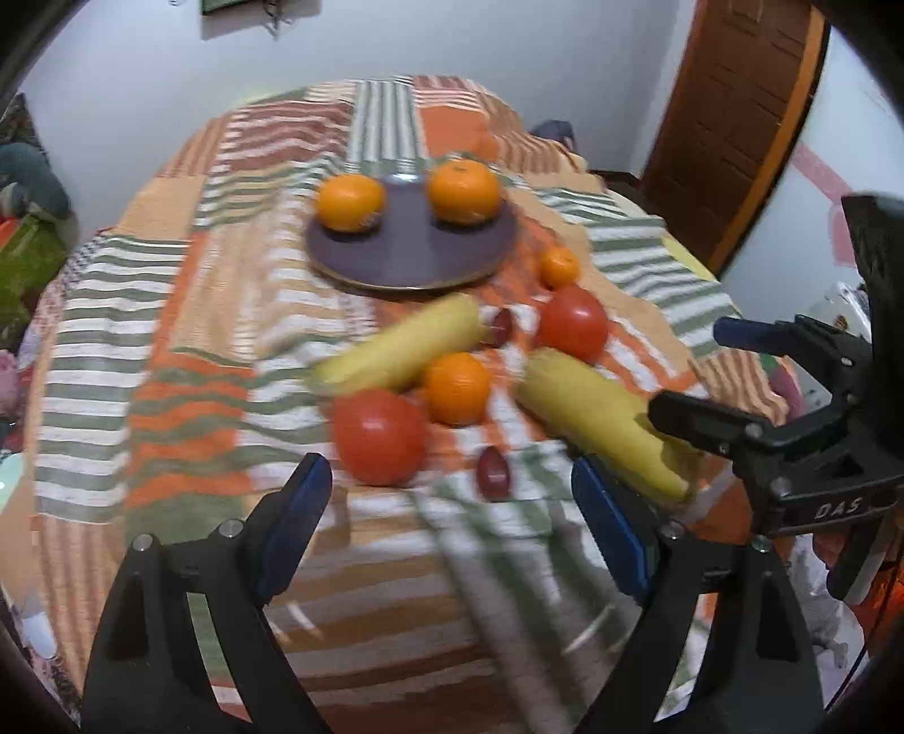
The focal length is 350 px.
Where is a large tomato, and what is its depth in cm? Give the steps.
Location: (378, 427)
Opposite edges: (375, 389), (387, 485)
Apparent size = sqrt((387 - 375)**2 + (485 - 389)**2) = 97 px
Real size ~ 4.3 cm
Depth = focal length * real size / apparent size = 350 * 4.3 / 97 = 15.5 cm
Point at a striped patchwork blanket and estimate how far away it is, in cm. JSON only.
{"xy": [431, 607], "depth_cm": 11.0}
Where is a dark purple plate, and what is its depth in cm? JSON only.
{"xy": [409, 253], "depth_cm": 27.8}
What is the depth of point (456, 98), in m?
0.499
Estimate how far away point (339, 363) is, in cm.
17.1
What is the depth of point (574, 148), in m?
1.252
